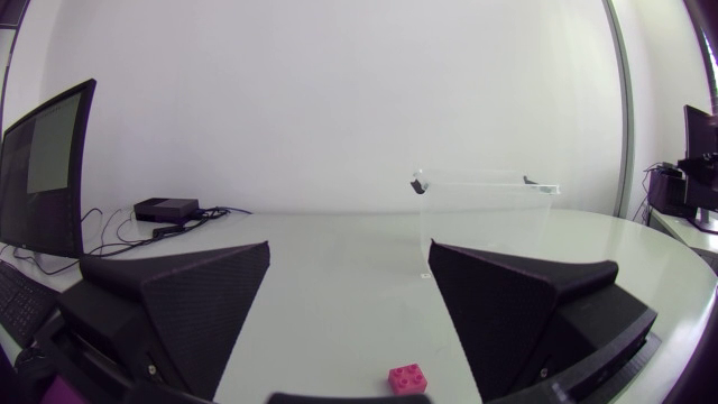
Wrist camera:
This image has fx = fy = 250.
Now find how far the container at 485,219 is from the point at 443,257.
36 cm.
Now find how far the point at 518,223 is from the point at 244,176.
79 cm.
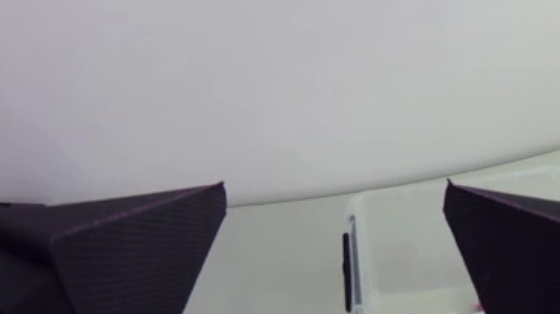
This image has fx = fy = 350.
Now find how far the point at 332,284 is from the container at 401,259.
12 cm.
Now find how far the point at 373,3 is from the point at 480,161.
41 cm.
